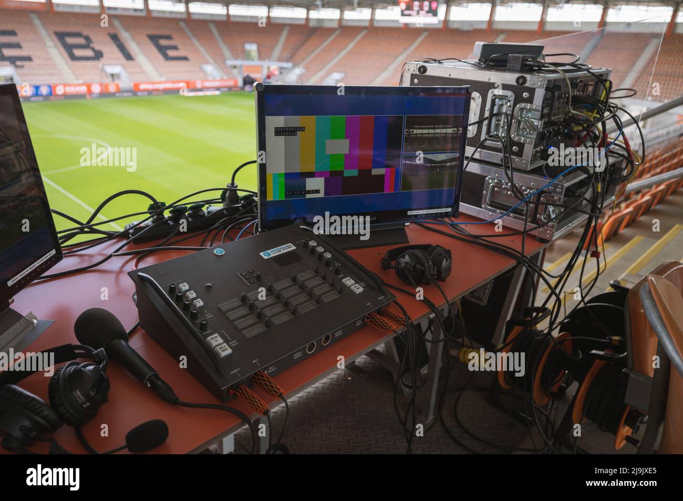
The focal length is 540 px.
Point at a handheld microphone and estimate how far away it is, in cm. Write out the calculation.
Position in the image: (118, 347)
Endpoints: (82, 313), (176, 400)
Apparent span = sqrt((176 - 82)^2 + (400 - 313)^2) = 128 px
Physical span: about 21.6 cm
Depth = focal length * physical span / apparent span = 540 * 21.6 / 128 = 91.1 cm
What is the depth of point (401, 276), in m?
1.176
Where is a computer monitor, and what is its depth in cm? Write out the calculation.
Position in the image: (359, 150)
Endpoints: (259, 155), (464, 147)
Apparent span = sqrt((464 - 259)^2 + (155 - 147)^2) = 205 px
Physical span: about 48.0 cm
Depth = focal length * physical span / apparent span = 540 * 48.0 / 205 = 126.4 cm
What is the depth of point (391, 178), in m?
1.322
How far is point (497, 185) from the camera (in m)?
1.525
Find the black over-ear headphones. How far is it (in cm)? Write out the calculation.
Position in the image: (419, 263)
Endpoints: (382, 261), (452, 264)
Apparent span = sqrt((452 - 382)^2 + (264 - 261)^2) = 70 px
Physical span: about 15.3 cm
Depth = focal length * physical span / apparent span = 540 * 15.3 / 70 = 118.0 cm
